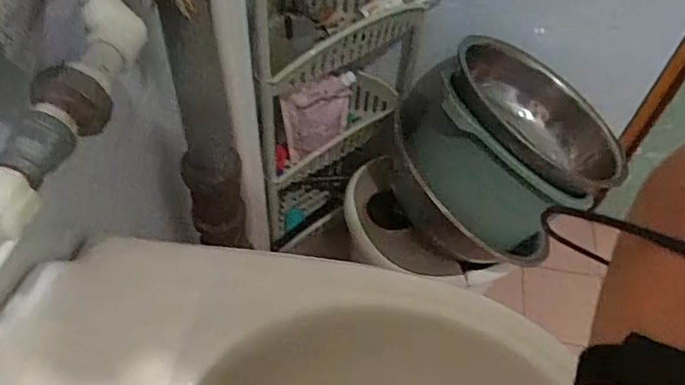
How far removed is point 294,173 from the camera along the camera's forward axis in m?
1.224

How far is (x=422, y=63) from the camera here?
1255 millimetres

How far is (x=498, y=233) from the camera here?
105.3 centimetres

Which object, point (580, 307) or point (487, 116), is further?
point (580, 307)

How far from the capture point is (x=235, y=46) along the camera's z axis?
816mm

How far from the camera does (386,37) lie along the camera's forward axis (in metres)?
1.114

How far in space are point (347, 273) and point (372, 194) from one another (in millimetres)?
729

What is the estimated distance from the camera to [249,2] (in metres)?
0.781

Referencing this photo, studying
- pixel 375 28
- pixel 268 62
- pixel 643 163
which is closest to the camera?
pixel 268 62

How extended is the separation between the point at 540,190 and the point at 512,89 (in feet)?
0.927

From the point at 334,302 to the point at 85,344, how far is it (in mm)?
199

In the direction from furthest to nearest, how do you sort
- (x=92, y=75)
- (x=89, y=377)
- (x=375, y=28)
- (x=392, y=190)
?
(x=392, y=190), (x=375, y=28), (x=89, y=377), (x=92, y=75)

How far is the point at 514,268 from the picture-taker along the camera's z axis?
3.608ft

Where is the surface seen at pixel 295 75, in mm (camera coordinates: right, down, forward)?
(-86, -215, 1014)

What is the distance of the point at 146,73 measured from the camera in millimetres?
576

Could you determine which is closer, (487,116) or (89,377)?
(89,377)

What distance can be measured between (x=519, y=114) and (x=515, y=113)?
0.40 inches

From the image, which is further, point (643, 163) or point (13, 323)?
point (643, 163)

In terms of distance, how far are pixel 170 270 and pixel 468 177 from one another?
0.615m

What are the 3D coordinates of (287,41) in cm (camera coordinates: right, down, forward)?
(-9.3, -25.5, 93.5)

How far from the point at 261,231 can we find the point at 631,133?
2.945 ft

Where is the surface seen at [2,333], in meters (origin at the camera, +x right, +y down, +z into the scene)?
(-0.245, 0.102, 0.399)

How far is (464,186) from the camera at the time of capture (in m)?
0.979
